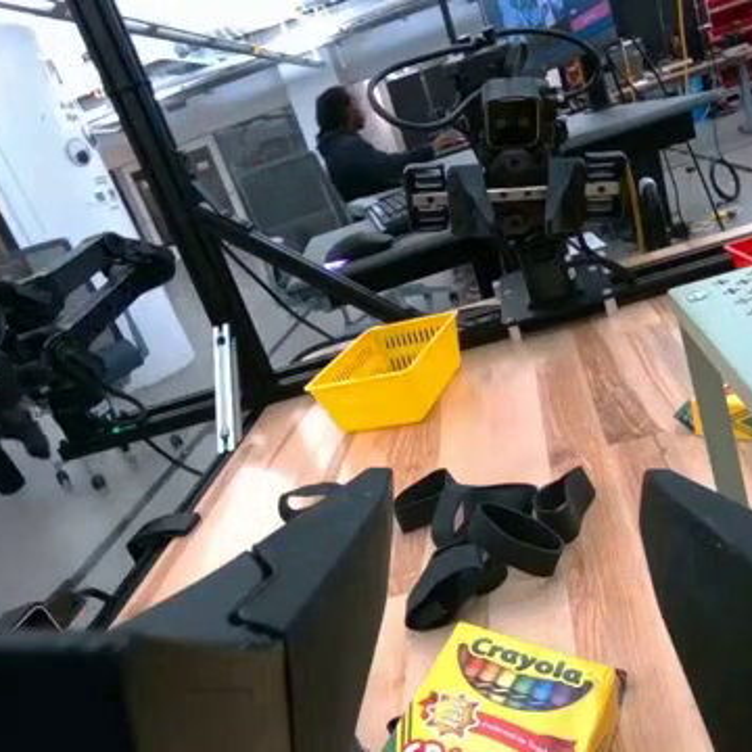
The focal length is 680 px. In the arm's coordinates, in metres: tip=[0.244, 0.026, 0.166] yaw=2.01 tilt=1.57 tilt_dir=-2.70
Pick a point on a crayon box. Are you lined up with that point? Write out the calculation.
Crayon box: pixel (510, 696)
Going straight down, the gripper lands at: (589, 716)
Gap right in the image ≈ -0.035 m
Gap up in the image ≈ 0.111 m
Image right, in the arm's axes = (cos(yaw), sin(yaw)) = (cos(2.01), sin(2.01)) = (-0.425, 0.905)
Image up, in the arm's axes = (-sin(yaw), cos(yaw)) = (-0.905, -0.425)
Move = gap right × image right + gap up × image up = -0.035 × (-0.425, 0.905) + 0.111 × (-0.905, -0.425) = (-0.086, -0.079) m
Goal = tip + move = (0.244, 0.026) + (-0.086, -0.079) = (0.158, -0.053) m
Distance to move = √((-0.086)² + (-0.079)²) = 0.117 m
Lined up (within 0.02 m)? 0.117 ≥ 0.02, so no
